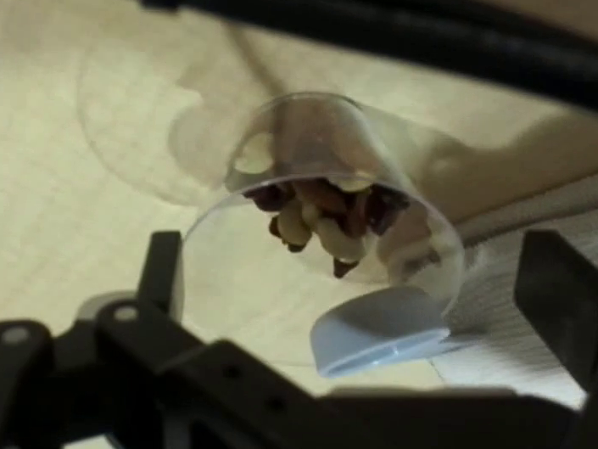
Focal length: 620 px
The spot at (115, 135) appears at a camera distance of 23.5 cm.
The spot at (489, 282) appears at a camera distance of 27.6 cm.
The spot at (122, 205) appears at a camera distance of 26.0 cm.
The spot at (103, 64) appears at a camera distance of 21.4 cm.
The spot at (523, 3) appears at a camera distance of 20.7 cm.
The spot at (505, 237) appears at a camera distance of 25.7 cm.
